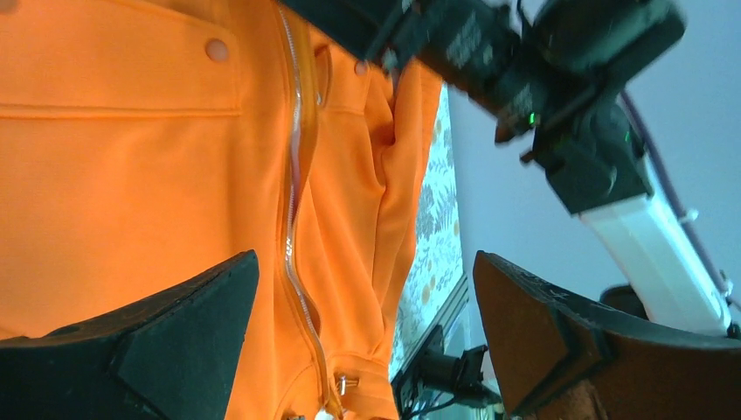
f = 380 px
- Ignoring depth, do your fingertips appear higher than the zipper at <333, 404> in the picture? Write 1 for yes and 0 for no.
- 1.
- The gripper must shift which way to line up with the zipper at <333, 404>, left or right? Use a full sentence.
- Compared with the jaws, the zipper at <333, 404> is off to the left.
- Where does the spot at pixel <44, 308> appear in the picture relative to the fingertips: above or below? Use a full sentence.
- The spot at pixel <44, 308> appears below the fingertips in the picture.
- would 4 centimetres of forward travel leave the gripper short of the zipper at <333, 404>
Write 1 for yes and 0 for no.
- 0
